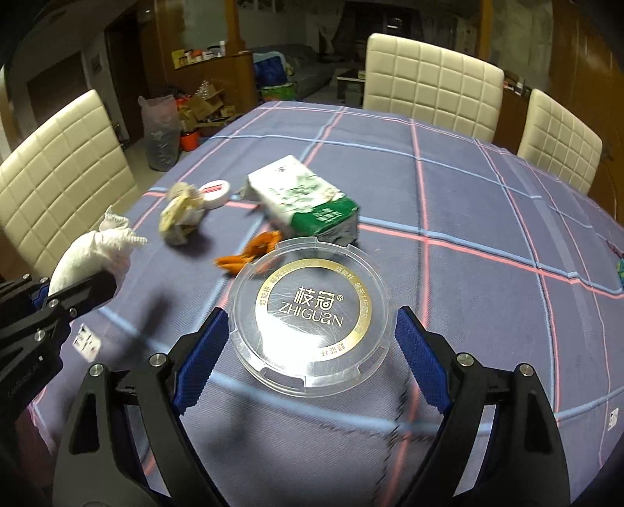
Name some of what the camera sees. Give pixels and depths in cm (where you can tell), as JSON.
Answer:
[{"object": "clear plastic lid", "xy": [312, 318]}, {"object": "green-and-white carton", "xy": [302, 199], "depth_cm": 19.0}, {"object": "purple checked tablecloth", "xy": [488, 202], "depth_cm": 24.9}, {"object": "small round white lid", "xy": [215, 193], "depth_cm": 24.0}]

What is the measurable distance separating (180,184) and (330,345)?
22.8cm

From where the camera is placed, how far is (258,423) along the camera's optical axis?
115 mm

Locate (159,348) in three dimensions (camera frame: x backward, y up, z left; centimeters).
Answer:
(-14.2, -7.3, 11.4)

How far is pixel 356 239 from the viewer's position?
0.194 m

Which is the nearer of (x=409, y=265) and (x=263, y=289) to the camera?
(x=263, y=289)

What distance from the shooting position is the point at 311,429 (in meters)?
0.113

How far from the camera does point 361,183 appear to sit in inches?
10.38

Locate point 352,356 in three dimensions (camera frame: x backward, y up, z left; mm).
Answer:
(-97, -46, -18)

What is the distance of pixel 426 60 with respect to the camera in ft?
1.381

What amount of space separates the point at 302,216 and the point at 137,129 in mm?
3871

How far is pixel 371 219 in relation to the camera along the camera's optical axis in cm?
22.5

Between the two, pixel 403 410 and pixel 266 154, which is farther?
pixel 266 154

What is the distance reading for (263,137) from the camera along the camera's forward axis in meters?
0.356

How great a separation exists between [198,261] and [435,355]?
0.628 ft

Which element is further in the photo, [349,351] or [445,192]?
[445,192]

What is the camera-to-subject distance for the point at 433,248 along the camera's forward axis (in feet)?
0.658

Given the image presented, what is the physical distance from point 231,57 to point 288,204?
7.288 feet
